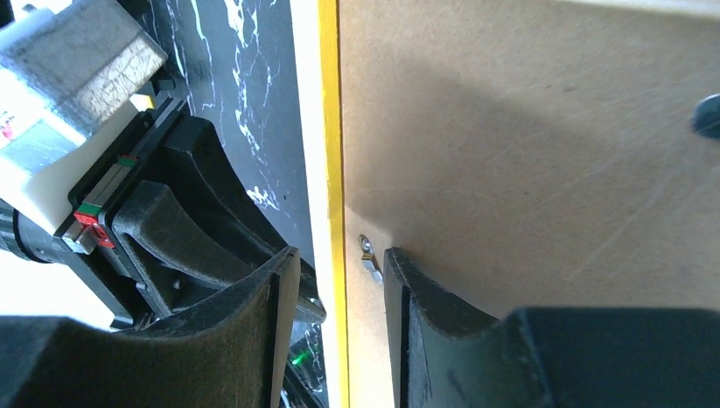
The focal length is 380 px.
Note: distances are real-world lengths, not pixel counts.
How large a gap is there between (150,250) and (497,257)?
0.12 m

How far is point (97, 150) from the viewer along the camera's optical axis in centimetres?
13.8

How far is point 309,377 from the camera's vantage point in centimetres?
38.3

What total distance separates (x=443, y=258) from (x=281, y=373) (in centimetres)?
6.6

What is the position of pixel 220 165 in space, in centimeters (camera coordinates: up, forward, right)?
(1.7, 17.0, -6.2)

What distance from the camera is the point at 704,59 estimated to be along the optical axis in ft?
0.21

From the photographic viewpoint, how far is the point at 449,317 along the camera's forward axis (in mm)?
77

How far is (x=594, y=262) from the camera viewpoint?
9.3 cm

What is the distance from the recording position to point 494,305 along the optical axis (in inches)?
4.93

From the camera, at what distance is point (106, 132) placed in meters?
0.14

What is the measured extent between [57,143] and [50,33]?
0.085 ft

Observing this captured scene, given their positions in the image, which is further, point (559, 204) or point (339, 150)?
point (339, 150)

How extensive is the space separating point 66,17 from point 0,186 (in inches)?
2.20

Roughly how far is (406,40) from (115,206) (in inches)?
4.37

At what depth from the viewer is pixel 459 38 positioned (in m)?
0.10

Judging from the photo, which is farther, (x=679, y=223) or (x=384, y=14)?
(x=384, y=14)

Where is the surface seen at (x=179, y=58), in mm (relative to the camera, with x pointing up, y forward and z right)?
(113, 294, -140)

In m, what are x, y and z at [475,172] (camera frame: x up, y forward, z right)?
(0.009, 0.110, 0.033)

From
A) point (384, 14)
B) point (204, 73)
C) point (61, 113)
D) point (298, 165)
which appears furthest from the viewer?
point (204, 73)

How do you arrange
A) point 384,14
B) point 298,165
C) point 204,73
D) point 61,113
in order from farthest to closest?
point 204,73
point 298,165
point 384,14
point 61,113

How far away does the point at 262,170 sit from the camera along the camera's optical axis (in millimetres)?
254

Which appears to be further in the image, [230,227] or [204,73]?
[204,73]

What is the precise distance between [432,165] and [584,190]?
0.147 feet
